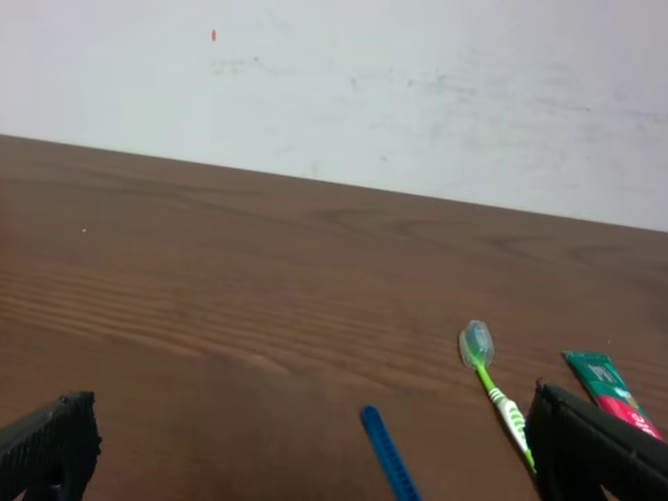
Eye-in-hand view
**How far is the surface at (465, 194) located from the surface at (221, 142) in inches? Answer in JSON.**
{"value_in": 13.2}

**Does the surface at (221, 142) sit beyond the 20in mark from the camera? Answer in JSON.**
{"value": true}

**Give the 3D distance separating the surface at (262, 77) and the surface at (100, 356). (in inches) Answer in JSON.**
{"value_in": 15.4}

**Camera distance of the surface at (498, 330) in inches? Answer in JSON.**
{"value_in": 15.7}

